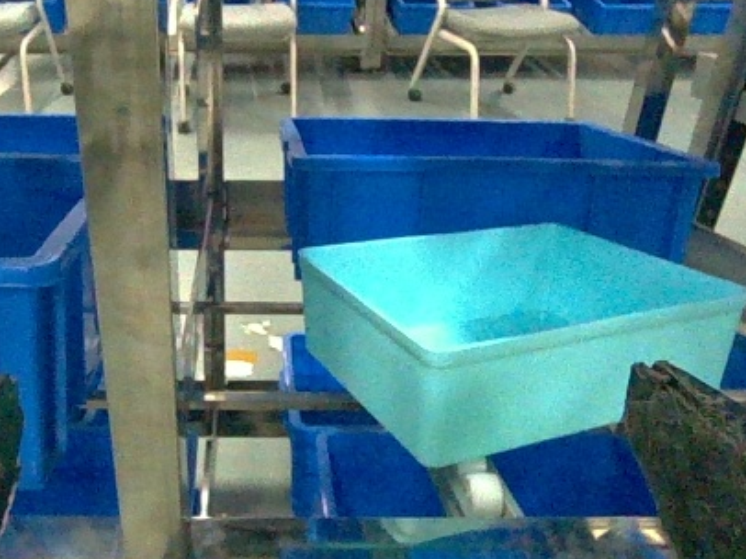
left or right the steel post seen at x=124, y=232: left
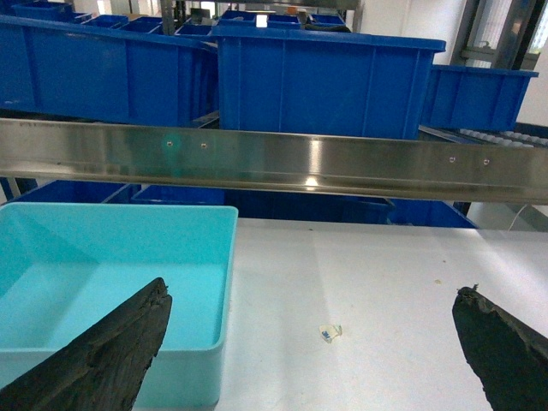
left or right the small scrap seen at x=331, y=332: right
